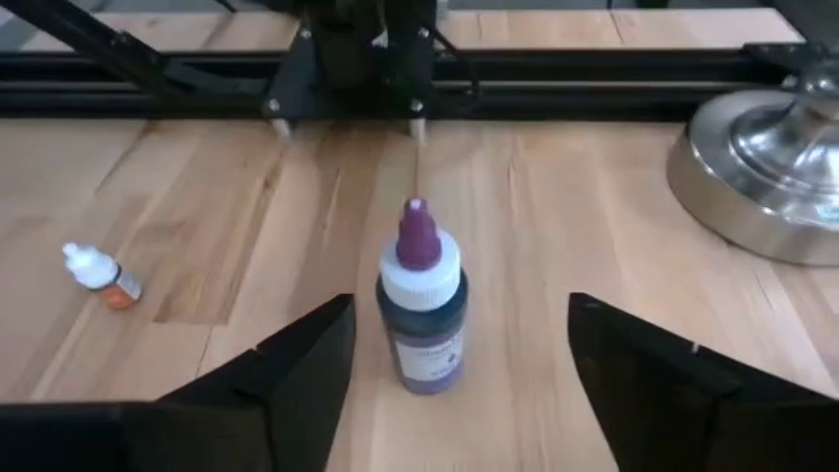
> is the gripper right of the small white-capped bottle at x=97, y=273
Yes
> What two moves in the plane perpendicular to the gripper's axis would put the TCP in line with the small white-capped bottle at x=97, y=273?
It's 7.1 inches left and 1.5 inches down.
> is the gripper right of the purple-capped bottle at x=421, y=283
Yes
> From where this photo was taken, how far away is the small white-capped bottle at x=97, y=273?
Maybe 8.6 inches.
